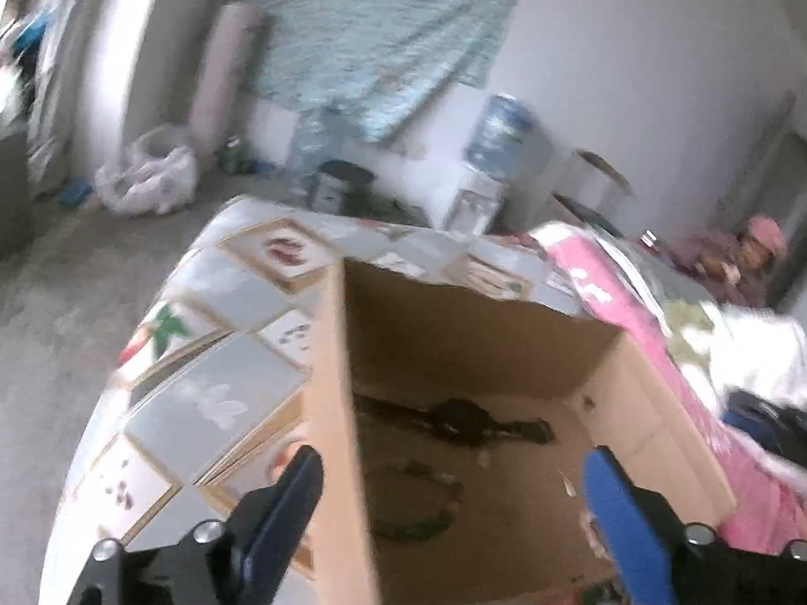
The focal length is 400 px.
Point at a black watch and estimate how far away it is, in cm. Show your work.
Pixel: (455, 418)
Edges: (447, 443), (459, 398)
Span in pixels = √((459 - 447)² + (443 - 398)²) = 47 px
True span ≈ 4.1 cm
Distance from the camera = focal length × true span / span in pixels = 400 × 4.1 / 47 = 34.9 cm
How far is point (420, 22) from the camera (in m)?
1.33
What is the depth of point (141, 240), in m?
0.95
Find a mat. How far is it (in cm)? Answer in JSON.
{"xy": [216, 382], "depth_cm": 26.7}
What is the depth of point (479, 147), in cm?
168.3
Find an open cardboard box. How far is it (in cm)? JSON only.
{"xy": [345, 434], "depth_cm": 16.2}
